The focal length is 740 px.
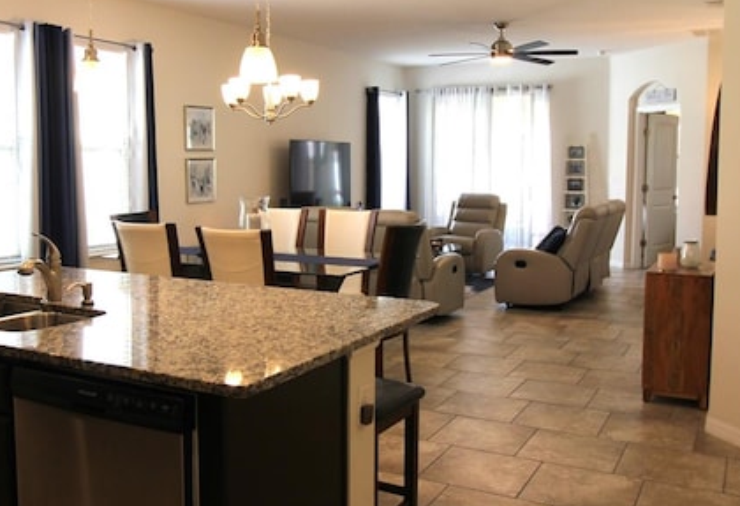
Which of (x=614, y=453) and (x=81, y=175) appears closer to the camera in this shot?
(x=614, y=453)

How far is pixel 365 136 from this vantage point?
32.6ft

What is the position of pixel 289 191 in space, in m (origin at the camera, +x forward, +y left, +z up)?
(8.06, 0.88, 0.68)

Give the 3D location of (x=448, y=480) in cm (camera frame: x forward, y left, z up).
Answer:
(335, -34, -100)

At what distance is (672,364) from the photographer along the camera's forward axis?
434cm

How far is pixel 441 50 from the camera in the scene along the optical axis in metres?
9.08

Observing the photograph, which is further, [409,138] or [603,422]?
[409,138]

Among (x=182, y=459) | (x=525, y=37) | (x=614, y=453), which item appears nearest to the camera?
(x=182, y=459)

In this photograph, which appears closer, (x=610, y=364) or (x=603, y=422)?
(x=603, y=422)

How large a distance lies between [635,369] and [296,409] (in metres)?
3.63

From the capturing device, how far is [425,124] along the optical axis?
36.3 feet

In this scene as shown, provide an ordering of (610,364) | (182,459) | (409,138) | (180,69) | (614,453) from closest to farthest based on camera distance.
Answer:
(182,459) < (614,453) < (610,364) < (180,69) < (409,138)

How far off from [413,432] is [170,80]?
4.74 meters

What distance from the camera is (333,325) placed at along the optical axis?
91.5 inches

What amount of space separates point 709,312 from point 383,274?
1.82 m

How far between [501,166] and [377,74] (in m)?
2.17

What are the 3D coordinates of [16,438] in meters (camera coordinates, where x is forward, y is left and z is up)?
(2.11, 1.01, -0.53)

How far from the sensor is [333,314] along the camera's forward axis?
2.48m

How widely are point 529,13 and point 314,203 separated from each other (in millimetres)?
3129

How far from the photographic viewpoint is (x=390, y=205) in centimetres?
1076

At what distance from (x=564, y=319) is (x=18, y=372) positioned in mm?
5268

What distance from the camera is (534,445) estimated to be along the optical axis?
148 inches

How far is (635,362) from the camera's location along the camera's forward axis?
17.2 ft
